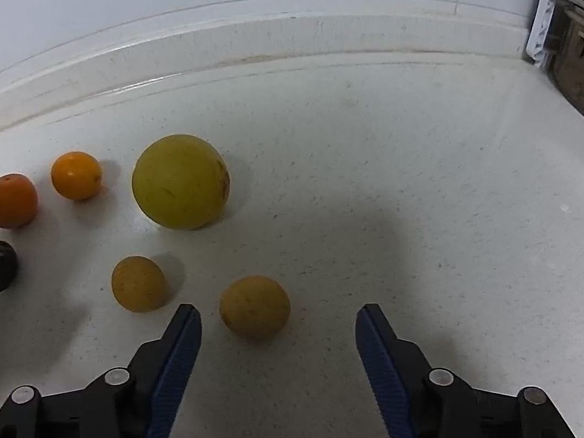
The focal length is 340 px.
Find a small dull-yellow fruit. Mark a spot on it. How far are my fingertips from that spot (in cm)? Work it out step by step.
Where the fingertips would meet: at (280, 311), depth ≈ 12.9 cm
Small dull-yellow fruit: at (254, 307), depth ≈ 12.2 cm
Ahead = object depth − fingertip depth = 12.2 − 12.9 = -0.7 cm
Right of the fingertips ≈ -1.0 cm
Down from the fingertips ≈ -0.3 cm
Total distance = √(ahead² + right² + down²) = √((-0.7)² + (-1.0)² + (-0.3)²) = 1.3 cm
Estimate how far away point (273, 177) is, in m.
0.20
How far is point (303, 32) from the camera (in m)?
0.28
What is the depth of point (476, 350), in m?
0.12
